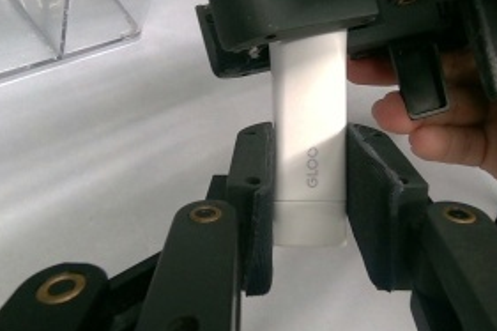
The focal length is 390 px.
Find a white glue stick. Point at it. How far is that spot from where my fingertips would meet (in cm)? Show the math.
Where the fingertips would meet: at (315, 179), depth ~ 11.4 cm
White glue stick: at (306, 61), depth ~ 9.6 cm
Forward = object depth - fingertip depth = 9.6 - 11.4 = -1.8 cm
Right of the fingertips ~ -0.4 cm
Down from the fingertips ~ -3.1 cm
Total distance = sqrt(forward**2 + right**2 + down**2) = sqrt((-1.8)**2 + (-0.4)**2 + (-3.1)**2) = 3.6 cm
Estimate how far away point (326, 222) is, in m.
0.099
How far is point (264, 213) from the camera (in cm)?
7.8
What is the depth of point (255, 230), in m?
0.076
